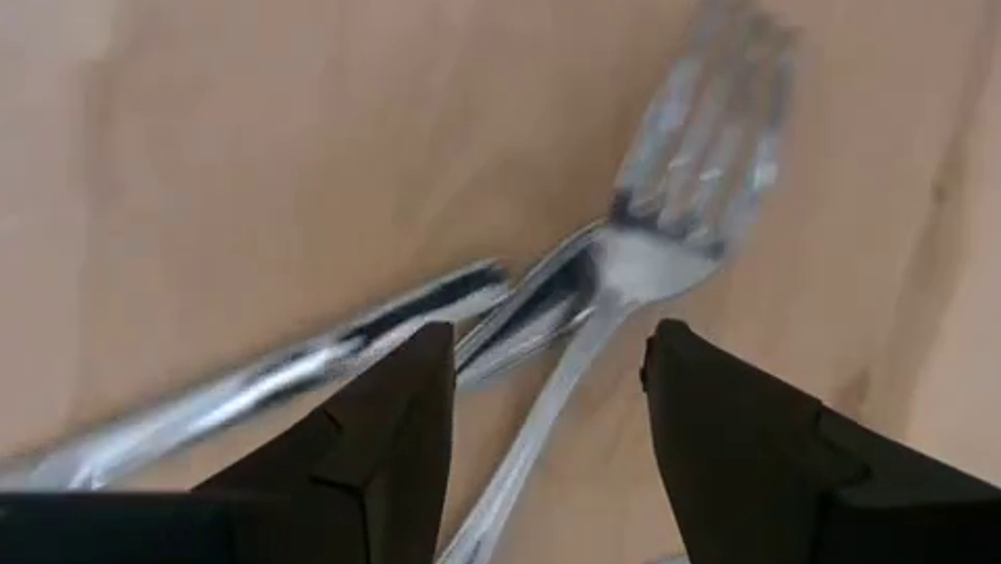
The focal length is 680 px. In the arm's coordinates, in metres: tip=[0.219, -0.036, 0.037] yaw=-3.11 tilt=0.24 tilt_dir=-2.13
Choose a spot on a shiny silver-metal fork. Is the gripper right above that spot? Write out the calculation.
Shiny silver-metal fork: at (660, 244)
Going straight down, the gripper lands at: (516, 296)
Gap right in the image: about 0.034 m
Gap up in the image: about 0.011 m
Image right, in the arm's axes = (cos(yaw), sin(yaw)) = (cos(-3.11), sin(-3.11)) = (-1.000, -0.032)
Image up, in the arm's axes = (-sin(yaw), cos(yaw)) = (0.032, -1.000)
Move = gap right * image right + gap up * image up = 0.034 * (-1.000, -0.032) + 0.011 * (0.032, -1.000) = (-0.034, -0.012) m
Target = tip + move = (0.219, -0.036) + (-0.034, -0.012) = (0.185, -0.048) m
Distance to move = sqrt((-0.034)^2 + (-0.012)^2) = 0.036 m
Lined up (within 0.02 m)? 0.036 >= 0.02, so no
